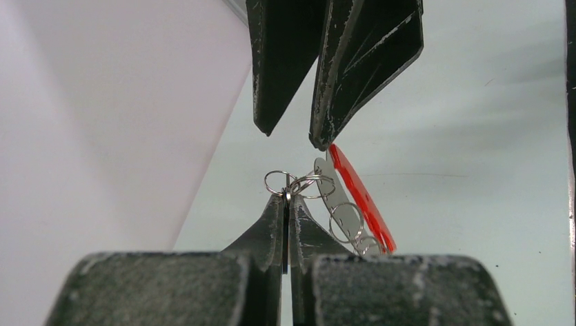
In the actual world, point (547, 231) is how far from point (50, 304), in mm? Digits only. 772
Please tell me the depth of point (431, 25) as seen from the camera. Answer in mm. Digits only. 531
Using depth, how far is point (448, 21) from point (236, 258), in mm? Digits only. 612
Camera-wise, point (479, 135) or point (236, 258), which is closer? point (236, 258)
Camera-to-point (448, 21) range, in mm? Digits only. 511
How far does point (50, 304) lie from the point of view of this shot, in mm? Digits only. 547
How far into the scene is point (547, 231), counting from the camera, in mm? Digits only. 302
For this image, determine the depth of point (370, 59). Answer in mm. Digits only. 149
